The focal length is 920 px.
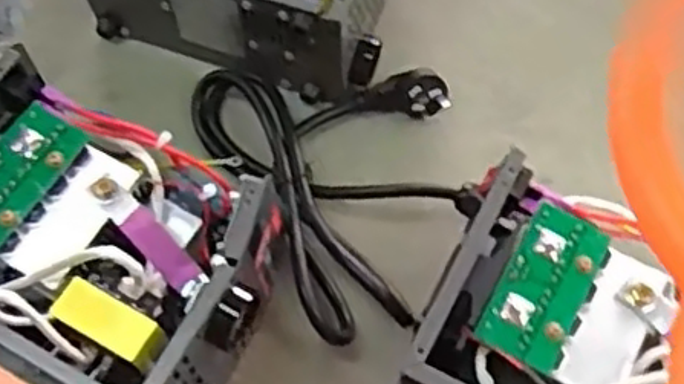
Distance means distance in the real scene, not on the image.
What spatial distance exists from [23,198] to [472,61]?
0.332 m

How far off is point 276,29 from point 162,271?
0.612 ft

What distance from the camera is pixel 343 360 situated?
606mm

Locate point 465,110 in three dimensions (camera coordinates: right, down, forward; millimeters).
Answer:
(92, -61, 679)

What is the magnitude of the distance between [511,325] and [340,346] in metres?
0.136

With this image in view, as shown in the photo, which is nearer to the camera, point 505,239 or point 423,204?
point 505,239

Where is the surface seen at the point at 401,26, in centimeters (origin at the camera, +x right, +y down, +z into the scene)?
(4.6, -12.6, 69.3)

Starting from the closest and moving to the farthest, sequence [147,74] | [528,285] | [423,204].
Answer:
[528,285] < [423,204] < [147,74]

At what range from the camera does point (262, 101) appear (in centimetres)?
67.3

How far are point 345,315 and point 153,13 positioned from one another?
0.850ft

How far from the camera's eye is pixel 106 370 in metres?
0.512

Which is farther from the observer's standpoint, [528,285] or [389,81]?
[389,81]

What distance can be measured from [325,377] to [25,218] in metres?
0.211

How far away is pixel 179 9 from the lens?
0.638 metres

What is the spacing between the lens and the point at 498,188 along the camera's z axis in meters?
0.536

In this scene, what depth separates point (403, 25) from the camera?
0.694 metres

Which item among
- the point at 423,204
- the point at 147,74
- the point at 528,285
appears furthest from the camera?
the point at 147,74

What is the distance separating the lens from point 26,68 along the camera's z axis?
593 millimetres

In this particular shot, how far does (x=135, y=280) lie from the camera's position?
0.537 metres

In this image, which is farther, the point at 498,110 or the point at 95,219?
the point at 498,110

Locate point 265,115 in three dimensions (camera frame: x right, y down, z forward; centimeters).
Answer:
(-5.6, -5.6, 67.5)

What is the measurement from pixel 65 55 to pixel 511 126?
0.344 meters

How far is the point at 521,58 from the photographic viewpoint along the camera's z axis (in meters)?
0.685
